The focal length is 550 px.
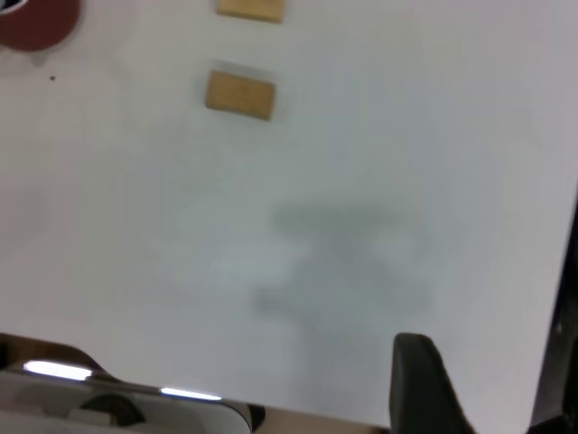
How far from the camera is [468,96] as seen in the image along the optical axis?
53.8 centimetres

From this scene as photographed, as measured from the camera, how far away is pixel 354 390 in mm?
534

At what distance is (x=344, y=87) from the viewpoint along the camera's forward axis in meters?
0.532

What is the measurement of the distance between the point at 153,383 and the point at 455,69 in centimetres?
41.8

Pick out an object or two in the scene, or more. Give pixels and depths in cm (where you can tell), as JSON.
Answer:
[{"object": "arched block", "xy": [240, 94], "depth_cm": 50.3}, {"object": "cup", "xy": [37, 18], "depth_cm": 46.2}, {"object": "flat block", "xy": [251, 10]}]

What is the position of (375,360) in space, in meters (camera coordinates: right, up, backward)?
(0.088, -0.135, -0.535)

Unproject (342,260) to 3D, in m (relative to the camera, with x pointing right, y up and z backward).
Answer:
(0.057, -0.038, -0.533)

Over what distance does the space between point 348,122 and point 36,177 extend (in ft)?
0.981

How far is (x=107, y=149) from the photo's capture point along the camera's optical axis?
522 millimetres

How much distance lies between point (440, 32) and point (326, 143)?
0.154 meters

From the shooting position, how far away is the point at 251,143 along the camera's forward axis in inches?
20.81

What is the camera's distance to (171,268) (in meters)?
0.525

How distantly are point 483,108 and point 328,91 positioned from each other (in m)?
0.153

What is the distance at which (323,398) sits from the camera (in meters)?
0.532

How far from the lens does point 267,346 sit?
53.0 centimetres
